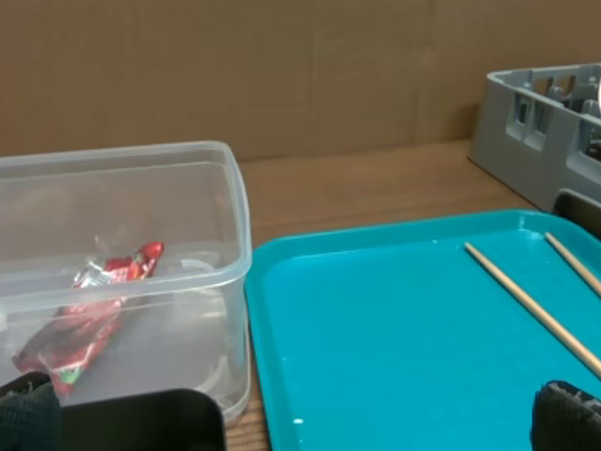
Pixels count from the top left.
Quick check: fingertips to the red wrapper, along the approach axis, how far? (in inches) Answer in JSON.
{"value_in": 4.6}

Relative to my fingertips, how far to the side is the red wrapper? (in inches) Answer in JSON. Positive means left.
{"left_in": 4.4}

